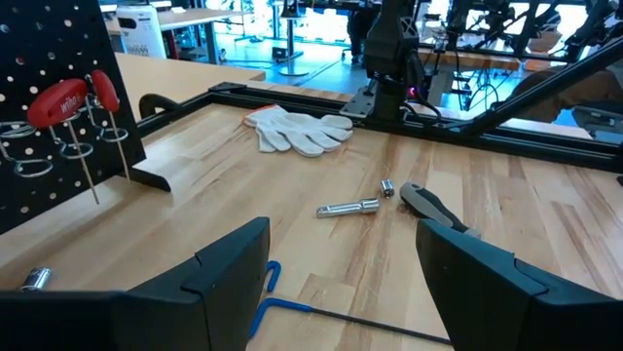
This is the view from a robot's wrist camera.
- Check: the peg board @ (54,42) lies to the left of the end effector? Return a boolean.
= True
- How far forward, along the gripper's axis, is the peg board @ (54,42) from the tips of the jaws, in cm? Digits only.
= 21.3
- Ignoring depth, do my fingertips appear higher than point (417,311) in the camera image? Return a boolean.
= True
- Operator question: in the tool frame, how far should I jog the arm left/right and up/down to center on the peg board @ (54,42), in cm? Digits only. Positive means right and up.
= [-24.8, 7.5]
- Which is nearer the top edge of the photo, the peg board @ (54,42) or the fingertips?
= The peg board @ (54,42)
